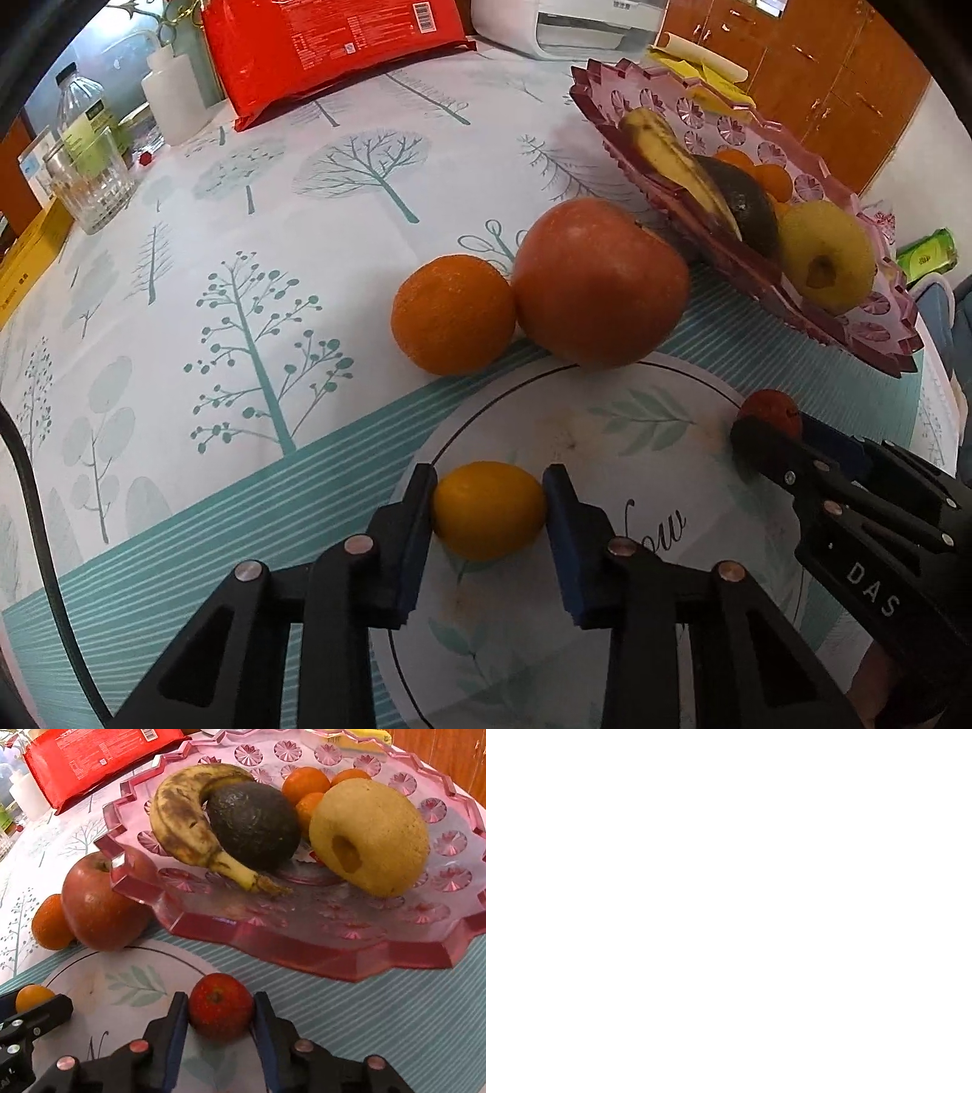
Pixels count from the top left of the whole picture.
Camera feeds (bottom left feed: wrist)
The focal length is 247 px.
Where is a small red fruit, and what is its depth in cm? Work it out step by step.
Position in the image: (221, 1011)
Endpoints: (189, 998), (252, 1016)
Span in the image = sqrt((252 - 189)^2 + (1016 - 998)^2) = 66 px
Actual span ≈ 3.0 cm
Depth = focal length * actual span / span in the image = 247 * 3.0 / 66 = 11.2 cm
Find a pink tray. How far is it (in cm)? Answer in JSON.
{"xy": [340, 954], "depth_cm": 6.1}
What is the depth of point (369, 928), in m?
0.085
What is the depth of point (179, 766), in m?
0.185
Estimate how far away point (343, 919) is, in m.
0.103
